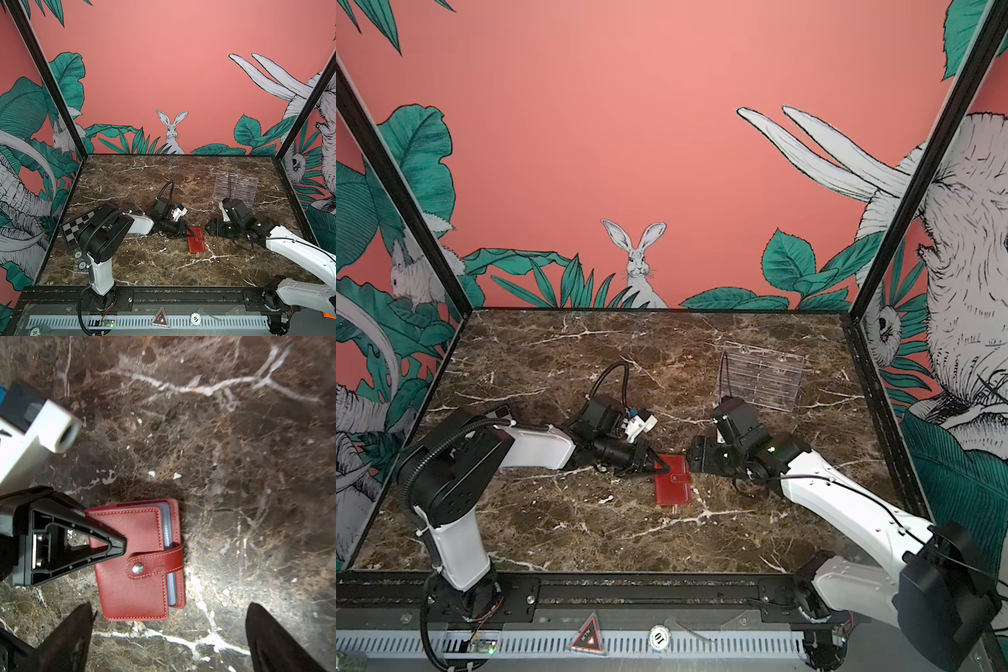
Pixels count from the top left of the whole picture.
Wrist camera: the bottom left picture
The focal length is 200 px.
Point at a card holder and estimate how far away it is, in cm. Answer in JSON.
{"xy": [131, 594], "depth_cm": 18.6}
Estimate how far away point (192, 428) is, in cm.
18.9
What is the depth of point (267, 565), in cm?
16.7
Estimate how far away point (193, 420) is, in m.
0.189
